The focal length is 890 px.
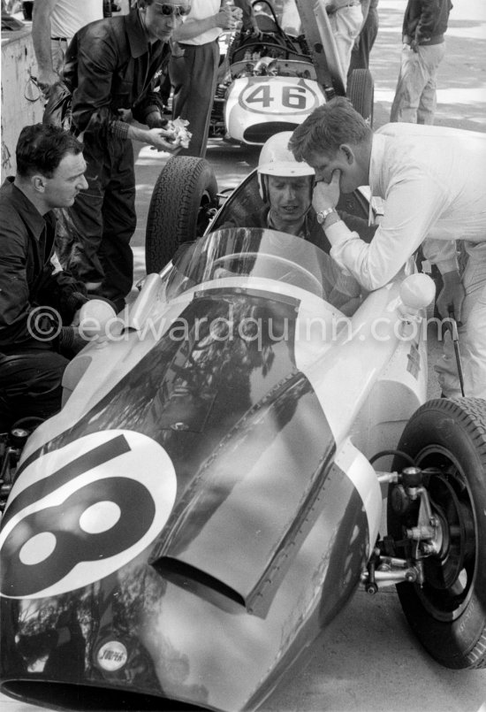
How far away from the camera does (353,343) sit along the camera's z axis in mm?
3215

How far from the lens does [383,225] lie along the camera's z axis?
3369 millimetres

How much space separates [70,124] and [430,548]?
349 centimetres

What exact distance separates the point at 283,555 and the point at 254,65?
7.51 metres

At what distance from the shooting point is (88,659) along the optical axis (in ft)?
7.16

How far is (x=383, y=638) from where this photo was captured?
2.98m

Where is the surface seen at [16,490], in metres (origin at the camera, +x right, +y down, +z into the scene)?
(-0.71, 0.42, 2.79)

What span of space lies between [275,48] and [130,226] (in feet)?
16.0

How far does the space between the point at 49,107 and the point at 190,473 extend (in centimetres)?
343

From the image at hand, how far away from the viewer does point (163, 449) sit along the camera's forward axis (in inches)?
104

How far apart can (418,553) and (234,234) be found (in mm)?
1453

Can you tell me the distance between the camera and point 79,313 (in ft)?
12.3

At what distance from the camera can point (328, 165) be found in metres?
3.41

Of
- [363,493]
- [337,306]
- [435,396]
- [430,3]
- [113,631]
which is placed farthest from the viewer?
[430,3]

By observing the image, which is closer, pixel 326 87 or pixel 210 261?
pixel 210 261

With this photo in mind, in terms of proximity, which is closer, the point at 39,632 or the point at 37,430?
the point at 39,632

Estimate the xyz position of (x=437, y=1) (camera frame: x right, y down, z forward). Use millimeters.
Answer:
(1776, -3230, 8141)

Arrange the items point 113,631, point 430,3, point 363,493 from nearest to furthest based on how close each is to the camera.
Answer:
1. point 113,631
2. point 363,493
3. point 430,3

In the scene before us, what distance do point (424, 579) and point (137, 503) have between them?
0.99 meters

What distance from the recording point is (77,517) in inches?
98.3

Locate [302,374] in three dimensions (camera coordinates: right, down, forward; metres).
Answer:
(0.20, 0.06, 2.94)

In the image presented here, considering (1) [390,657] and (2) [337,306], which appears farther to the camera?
(2) [337,306]

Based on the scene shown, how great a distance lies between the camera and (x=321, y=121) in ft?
11.1
